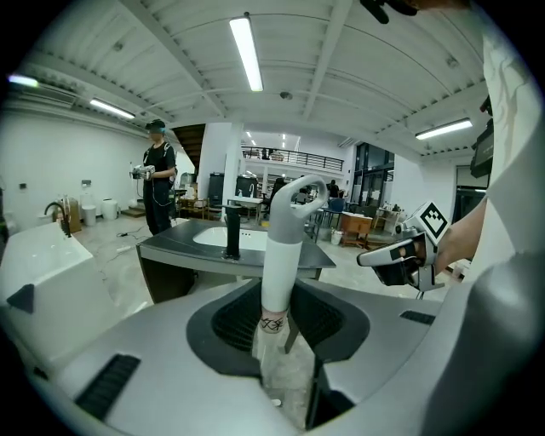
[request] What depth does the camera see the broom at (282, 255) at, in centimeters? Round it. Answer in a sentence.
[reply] It's 8 cm away.
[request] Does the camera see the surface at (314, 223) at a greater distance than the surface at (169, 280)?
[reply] Yes
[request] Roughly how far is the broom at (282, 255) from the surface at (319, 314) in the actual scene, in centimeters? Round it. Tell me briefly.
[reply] Around 5 cm.
